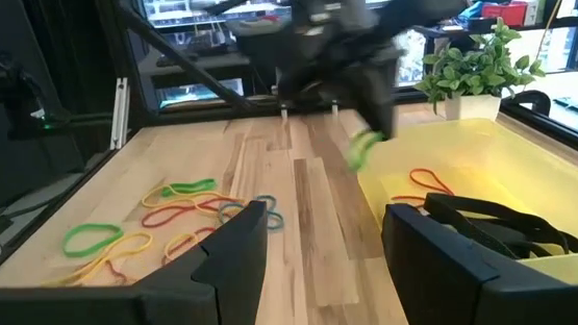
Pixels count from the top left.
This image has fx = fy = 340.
Seen from the camera, the bin located at (499, 165) lies at a depth of 41 centimetres.
Comparing how far the spot at pixel (346, 194) and the spot at pixel (551, 238) are from the camera, the nearer is the spot at pixel (551, 238).
Weighing the spot at pixel (350, 321) against the spot at pixel (175, 94) for camera distance, the nearer is the spot at pixel (350, 321).
distance from the spot at pixel (350, 321) to the bin located at (499, 165) is roughly 29 centimetres
Measured from the camera, the spot at pixel (546, 127) sits behind the spot at pixel (460, 209) by 17 centimetres.
